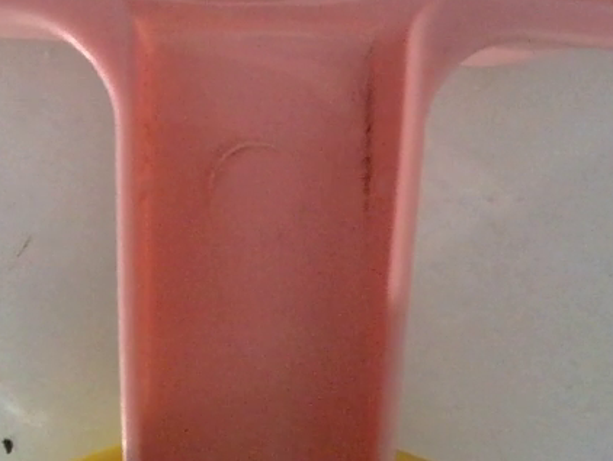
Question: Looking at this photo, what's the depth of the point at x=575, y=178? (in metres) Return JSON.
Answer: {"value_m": 0.094}

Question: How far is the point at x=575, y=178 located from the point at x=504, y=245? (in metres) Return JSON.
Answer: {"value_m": 0.015}

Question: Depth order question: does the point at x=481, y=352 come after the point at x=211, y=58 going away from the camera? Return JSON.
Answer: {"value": true}

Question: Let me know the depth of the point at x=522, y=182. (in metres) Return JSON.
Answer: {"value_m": 0.092}

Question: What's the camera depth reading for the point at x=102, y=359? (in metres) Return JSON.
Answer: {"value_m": 0.084}

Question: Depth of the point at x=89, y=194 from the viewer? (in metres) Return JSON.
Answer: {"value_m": 0.080}

